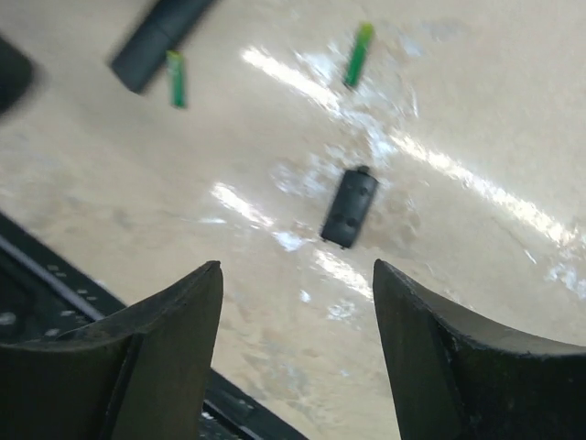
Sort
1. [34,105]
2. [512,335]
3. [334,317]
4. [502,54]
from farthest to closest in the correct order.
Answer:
[34,105]
[334,317]
[502,54]
[512,335]

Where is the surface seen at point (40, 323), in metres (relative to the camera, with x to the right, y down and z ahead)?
(-0.263, 0.099, 0.361)

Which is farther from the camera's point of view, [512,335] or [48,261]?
[48,261]

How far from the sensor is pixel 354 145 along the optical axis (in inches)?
10.72

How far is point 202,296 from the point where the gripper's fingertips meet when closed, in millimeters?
43

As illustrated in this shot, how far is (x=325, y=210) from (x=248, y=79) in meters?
0.12

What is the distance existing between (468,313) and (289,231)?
209 mm

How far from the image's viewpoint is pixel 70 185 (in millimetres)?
339

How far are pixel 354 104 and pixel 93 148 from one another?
0.24m

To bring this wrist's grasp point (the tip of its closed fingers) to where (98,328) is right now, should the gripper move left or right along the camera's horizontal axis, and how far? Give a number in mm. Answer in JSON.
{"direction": "left", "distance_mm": 44}

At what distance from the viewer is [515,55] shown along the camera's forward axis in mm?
240

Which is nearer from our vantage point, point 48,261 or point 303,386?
point 303,386

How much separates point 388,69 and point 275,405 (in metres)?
0.29

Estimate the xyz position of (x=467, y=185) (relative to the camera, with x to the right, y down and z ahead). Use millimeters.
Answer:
(120, -29, 257)

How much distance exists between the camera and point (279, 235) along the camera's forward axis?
0.966ft

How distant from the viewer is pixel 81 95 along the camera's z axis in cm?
32.5

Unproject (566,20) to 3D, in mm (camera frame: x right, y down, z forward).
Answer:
(173, -133, 232)

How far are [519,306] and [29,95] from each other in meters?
0.46

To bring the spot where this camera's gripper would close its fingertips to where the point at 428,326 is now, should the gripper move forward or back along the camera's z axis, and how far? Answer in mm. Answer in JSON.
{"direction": "back", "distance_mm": 65}

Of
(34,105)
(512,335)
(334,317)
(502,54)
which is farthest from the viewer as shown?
(34,105)

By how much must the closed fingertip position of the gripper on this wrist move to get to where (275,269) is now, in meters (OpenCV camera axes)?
(-0.019, 0.018, 0.150)

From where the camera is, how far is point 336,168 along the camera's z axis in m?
0.28

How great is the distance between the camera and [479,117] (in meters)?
0.25

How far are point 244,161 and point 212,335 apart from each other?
7.35 inches

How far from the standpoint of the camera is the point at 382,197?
0.27 meters

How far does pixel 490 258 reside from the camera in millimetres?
258

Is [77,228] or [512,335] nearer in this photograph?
[512,335]
